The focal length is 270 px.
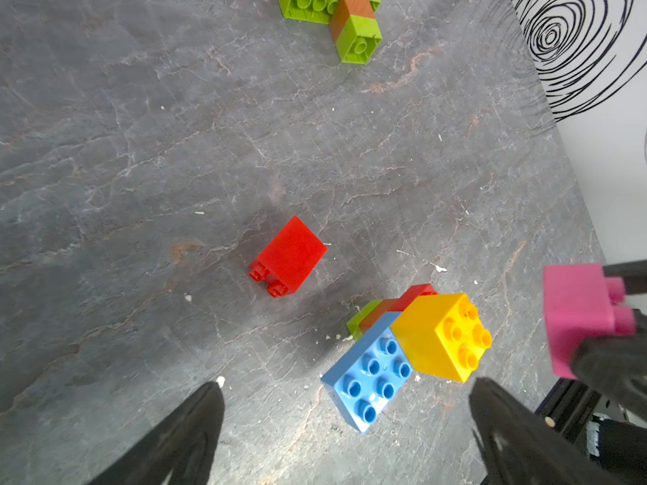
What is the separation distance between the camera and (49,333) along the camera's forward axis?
151mm

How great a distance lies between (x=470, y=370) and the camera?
5.33 inches

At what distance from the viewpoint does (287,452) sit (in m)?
0.183

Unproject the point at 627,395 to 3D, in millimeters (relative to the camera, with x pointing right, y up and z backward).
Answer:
(102, -48, -82)

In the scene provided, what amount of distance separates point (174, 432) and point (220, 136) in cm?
18.3

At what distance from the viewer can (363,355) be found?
15.7 centimetres

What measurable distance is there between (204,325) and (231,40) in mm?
209

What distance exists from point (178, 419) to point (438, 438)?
24.1 centimetres

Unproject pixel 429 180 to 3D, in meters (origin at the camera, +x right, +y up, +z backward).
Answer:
(0.119, 0.065, -0.295)

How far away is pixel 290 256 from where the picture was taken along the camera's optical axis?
0.586 feet

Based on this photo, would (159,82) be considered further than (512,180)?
No

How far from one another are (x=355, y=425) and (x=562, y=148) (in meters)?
0.582

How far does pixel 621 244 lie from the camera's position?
46.3cm

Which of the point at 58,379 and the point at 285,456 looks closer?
the point at 58,379

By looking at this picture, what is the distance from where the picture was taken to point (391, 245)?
0.255 m

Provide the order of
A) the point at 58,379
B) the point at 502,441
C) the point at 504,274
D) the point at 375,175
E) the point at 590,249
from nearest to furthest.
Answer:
the point at 502,441 < the point at 58,379 < the point at 375,175 < the point at 504,274 < the point at 590,249

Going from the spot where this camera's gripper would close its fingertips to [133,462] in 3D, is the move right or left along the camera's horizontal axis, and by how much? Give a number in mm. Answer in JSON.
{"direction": "left", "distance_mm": 51}

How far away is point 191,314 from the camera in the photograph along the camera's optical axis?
177mm

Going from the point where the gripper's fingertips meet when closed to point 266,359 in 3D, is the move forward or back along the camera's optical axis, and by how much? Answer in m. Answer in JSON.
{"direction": "forward", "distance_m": 0.095}

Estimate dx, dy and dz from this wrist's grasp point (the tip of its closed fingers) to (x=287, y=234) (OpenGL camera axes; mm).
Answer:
(-31, 56, -86)

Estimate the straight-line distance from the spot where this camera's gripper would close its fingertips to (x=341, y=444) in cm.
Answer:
13.7

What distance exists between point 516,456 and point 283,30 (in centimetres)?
30.8

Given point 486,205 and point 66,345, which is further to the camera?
point 486,205

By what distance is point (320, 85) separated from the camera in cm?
25.7

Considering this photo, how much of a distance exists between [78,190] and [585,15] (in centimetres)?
75.4

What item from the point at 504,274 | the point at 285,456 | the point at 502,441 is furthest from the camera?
the point at 504,274

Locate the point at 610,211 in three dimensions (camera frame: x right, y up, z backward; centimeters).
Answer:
(53.9, 5.6, -46.8)
